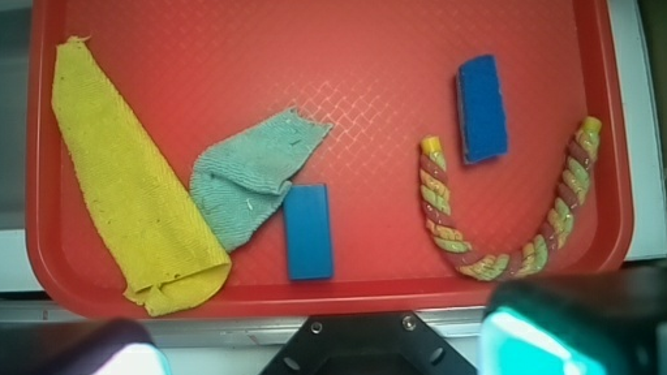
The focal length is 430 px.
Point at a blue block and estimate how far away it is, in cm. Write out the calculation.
Position in the image: (482, 108)
Opposite edges: (476, 58), (486, 160)
Span in the image = sqrt((486 - 476)^2 + (160 - 58)^2) = 102 px
Physical span: about 7.1 cm
Depth = focal length * physical span / span in the image = 430 * 7.1 / 102 = 29.9 cm
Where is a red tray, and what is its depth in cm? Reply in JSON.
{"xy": [325, 18], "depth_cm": 30.9}
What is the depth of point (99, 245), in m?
0.292
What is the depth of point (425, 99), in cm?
30.5
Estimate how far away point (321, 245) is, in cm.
28.6
